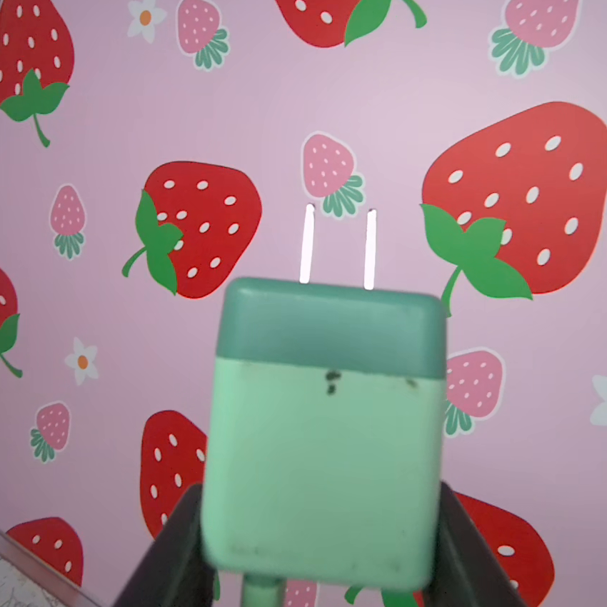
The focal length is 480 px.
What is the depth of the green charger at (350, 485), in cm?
8.0
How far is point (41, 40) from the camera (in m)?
0.694
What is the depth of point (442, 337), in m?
0.083
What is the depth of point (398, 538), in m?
0.078
